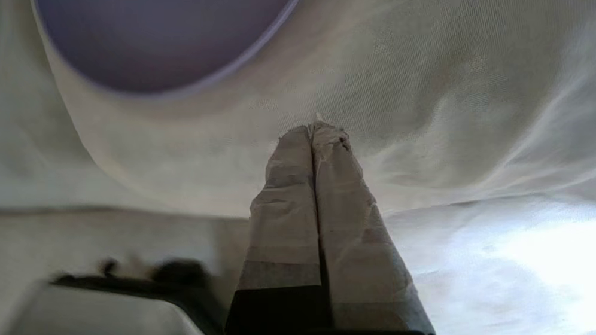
Order the round pale lilac plate seen at (164, 17) and the spot at pixel (525, 253) by distance to the camera: which is closest?
I'd say the round pale lilac plate seen at (164, 17).
For this image, determine the depth of the spot at pixel (72, 192).
Approximately 28.1 centimeters.
Who's closer to the camera, the spot at pixel (538, 39) or the spot at pixel (237, 131)?
The spot at pixel (538, 39) is nearer.
Need the closer of the spot at pixel (334, 265) and the spot at pixel (486, 323) to the camera.
The spot at pixel (334, 265) is closer to the camera.
distance from camera to the spot at pixel (444, 331)?
Estimated at 61.5 centimeters.
